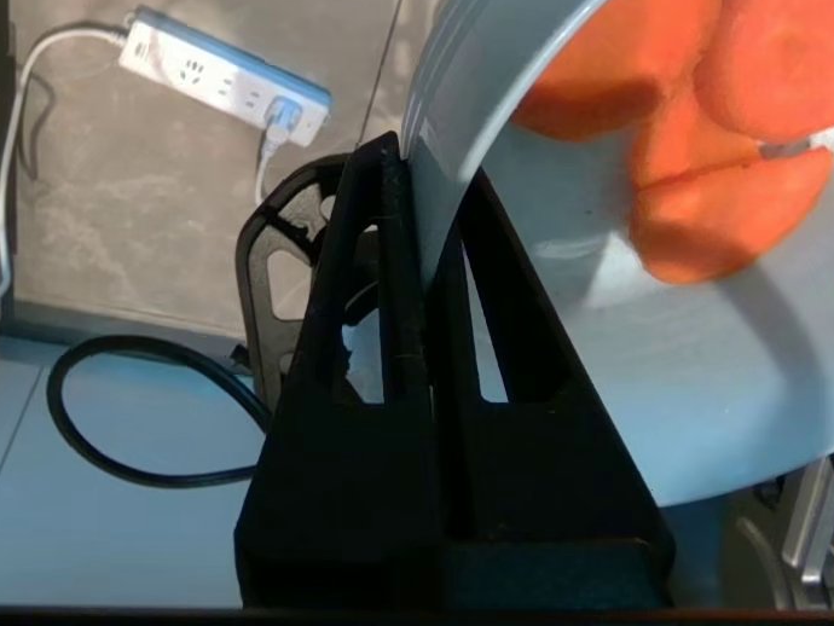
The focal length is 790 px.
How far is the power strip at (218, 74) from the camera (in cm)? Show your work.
Physical span ≈ 20.9 cm
Endpoints: (129, 35), (326, 121)
Span in the image = sqrt((326 - 129)^2 + (121 - 35)^2) = 215 px
Depth = focal length * physical span / span in the image = 790 * 20.9 / 215 = 76.8 cm
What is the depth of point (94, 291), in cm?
97.9
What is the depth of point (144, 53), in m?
0.755
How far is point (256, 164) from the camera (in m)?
0.863
